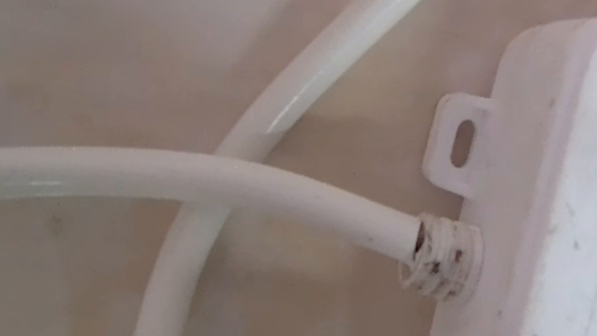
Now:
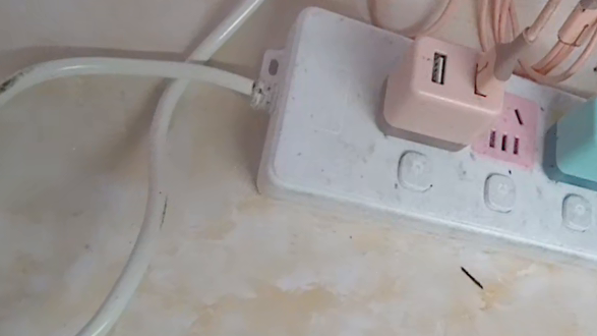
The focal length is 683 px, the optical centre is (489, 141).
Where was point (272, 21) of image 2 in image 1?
out of view
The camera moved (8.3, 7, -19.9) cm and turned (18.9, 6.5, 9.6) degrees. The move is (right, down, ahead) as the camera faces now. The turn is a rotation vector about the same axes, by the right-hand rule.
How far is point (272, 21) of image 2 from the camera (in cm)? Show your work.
Match in image 1: out of view, so can't triangulate
Depth by eye ≈ 31.9 cm
